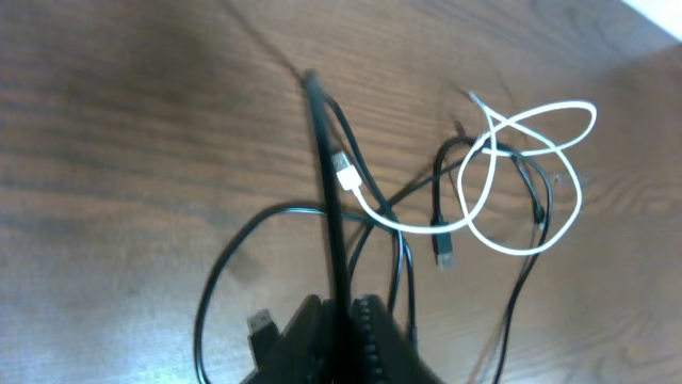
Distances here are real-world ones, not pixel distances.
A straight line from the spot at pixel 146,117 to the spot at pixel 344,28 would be 6.4 inches long.
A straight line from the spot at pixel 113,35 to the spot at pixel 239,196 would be 4.4 inches long.
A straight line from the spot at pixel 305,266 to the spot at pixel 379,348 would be 7.0 inches long.
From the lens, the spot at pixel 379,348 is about 2.5 inches away.
